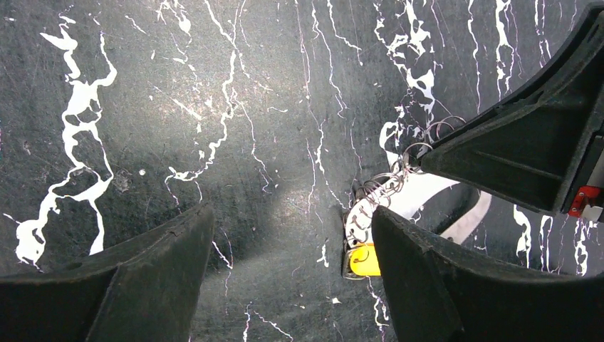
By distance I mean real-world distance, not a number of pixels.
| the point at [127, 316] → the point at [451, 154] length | 19.5 centimeters. |
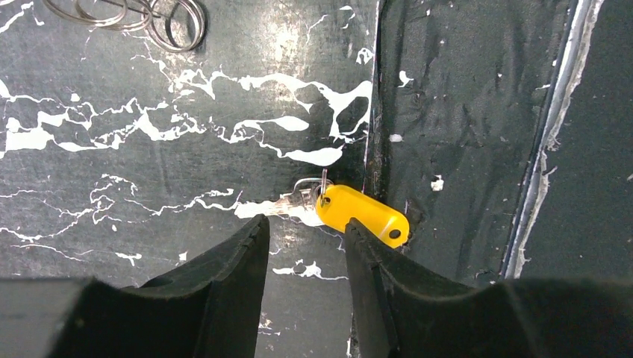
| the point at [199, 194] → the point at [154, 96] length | 5.2 centimeters. |
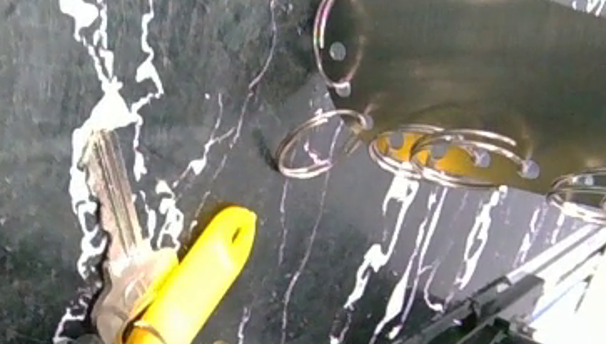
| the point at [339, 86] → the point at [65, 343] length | 8.8 centimeters. |
